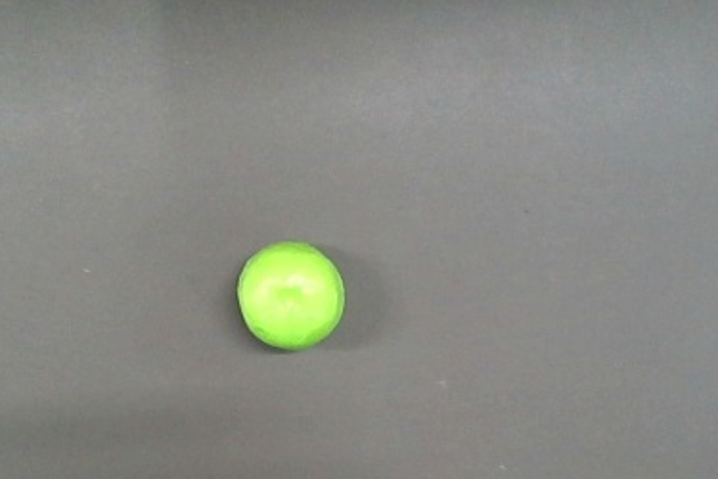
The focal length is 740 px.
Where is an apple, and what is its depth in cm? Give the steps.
Position in the image: (291, 297)
Endpoints: (236, 296), (345, 296)
Size in pixels = 345 − 236 = 109 px
True size ≈ 7.8 cm
Distance from the camera = focal length × true size / size in pixels = 740 × 7.8 / 109 = 53.0 cm
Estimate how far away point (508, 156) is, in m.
0.553
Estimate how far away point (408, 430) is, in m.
0.601
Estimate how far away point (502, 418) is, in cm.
59.8
